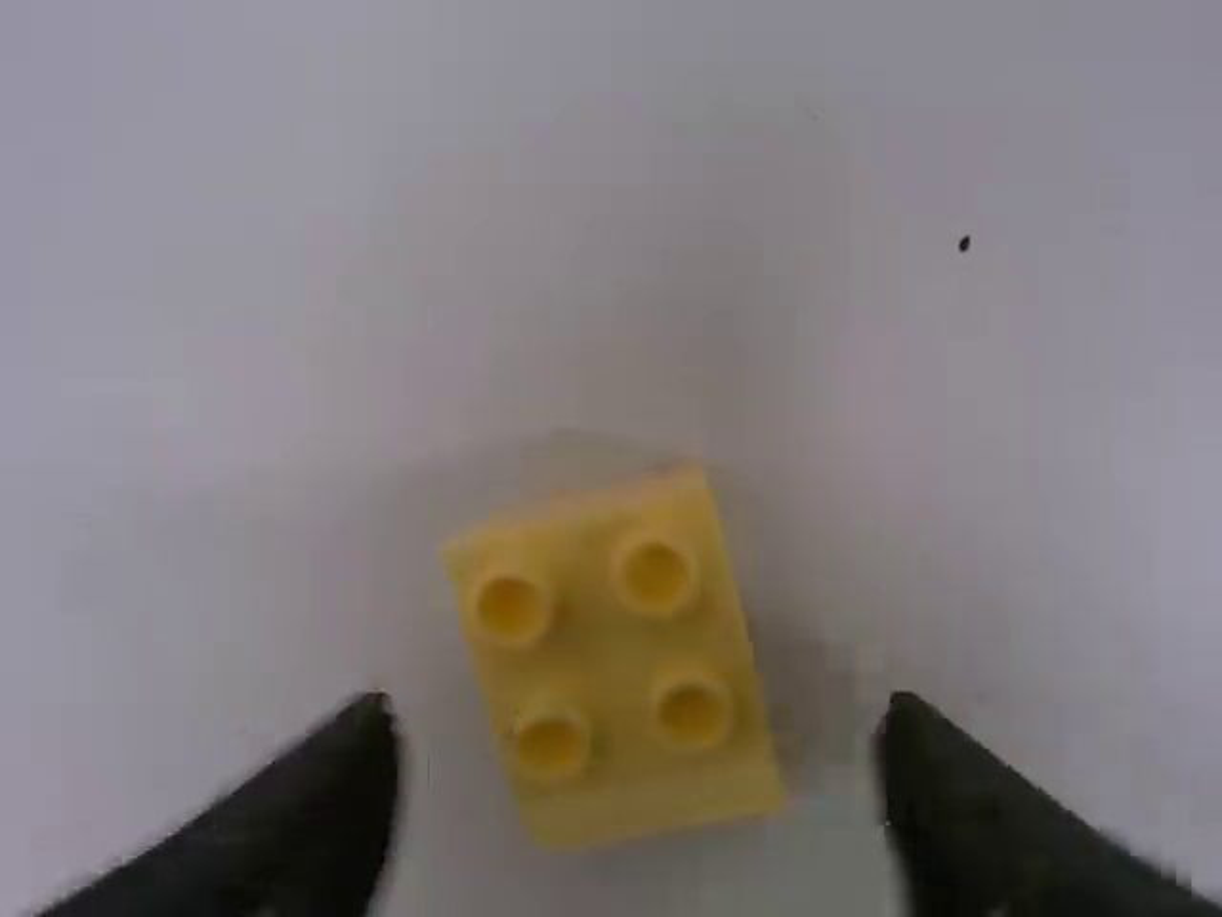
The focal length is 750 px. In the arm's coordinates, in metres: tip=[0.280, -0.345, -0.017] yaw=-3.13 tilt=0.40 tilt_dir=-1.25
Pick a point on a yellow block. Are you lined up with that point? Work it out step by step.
Yellow block: pixel (615, 669)
Going straight down, the gripper lands at: (631, 736)
Offset right in the image: about -0.001 m
Offset up in the image: about 0.012 m
Image right, in the arm's axes = (cos(yaw), sin(yaw)) = (cos(-3.13), sin(-3.13)) = (-1.000, -0.012)
Image up, in the arm's axes = (-sin(yaw), cos(yaw)) = (0.012, -1.000)
Move = offset right * image right + offset up * image up = -0.001 * (-1.000, -0.012) + 0.012 * (0.012, -1.000) = (0.001, -0.012) m
Target = tip + move = (0.280, -0.345) + (0.001, -0.012) = (0.281, -0.357) m
Length of the move = sqrt(0.001^2 + (-0.012)^2) = 0.012 m
Lined up (within 0.02 m)? 0.012 < 0.02, so yes
